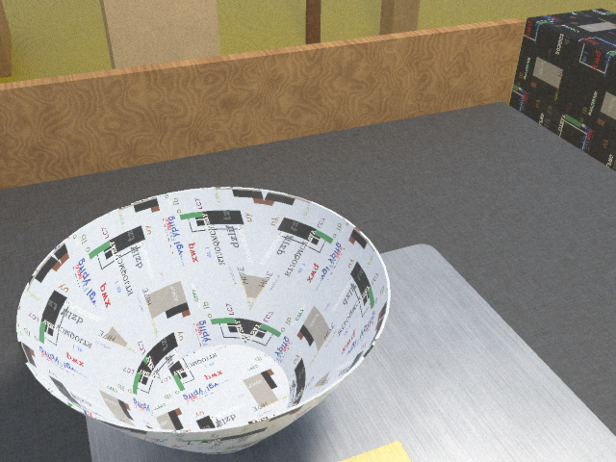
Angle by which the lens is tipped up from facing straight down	55 degrees
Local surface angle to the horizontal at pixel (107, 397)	58 degrees
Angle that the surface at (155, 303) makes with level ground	58 degrees
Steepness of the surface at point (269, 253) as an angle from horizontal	60 degrees
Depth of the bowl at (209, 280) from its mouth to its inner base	11.4 cm
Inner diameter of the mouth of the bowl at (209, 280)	23.8 cm
